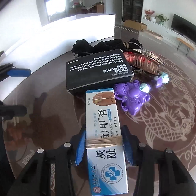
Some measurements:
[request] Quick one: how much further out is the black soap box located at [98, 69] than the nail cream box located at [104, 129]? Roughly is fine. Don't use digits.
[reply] Four centimetres.
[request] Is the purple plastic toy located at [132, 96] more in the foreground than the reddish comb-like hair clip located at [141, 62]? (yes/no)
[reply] Yes.
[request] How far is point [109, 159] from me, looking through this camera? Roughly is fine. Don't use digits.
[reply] Eight centimetres.
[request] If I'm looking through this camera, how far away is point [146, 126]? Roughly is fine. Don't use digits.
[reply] Twelve centimetres.
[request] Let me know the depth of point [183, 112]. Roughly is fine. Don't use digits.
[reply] Twelve centimetres.
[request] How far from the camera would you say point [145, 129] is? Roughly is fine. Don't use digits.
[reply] Twelve centimetres.
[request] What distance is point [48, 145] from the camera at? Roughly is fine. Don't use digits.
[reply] Twelve centimetres.
